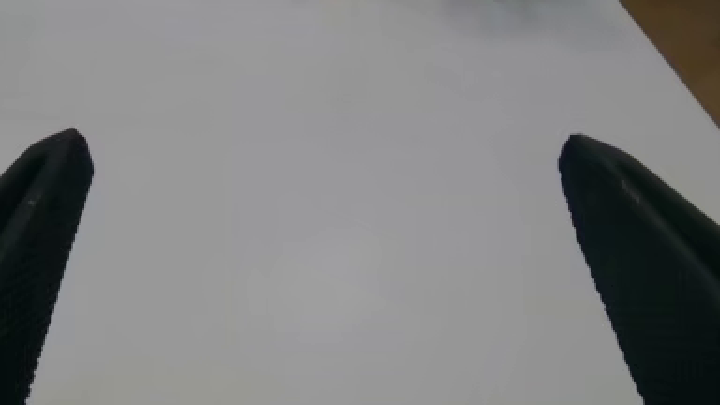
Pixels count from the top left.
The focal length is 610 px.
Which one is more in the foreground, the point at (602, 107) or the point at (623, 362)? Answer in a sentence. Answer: The point at (623, 362) is in front.
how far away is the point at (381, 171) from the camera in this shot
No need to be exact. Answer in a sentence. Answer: It's roughly 13 inches from the lens.
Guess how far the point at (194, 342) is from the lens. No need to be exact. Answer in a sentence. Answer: The point at (194, 342) sits about 9 inches away.
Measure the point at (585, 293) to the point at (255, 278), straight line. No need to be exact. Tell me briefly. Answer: Just about 6 inches.
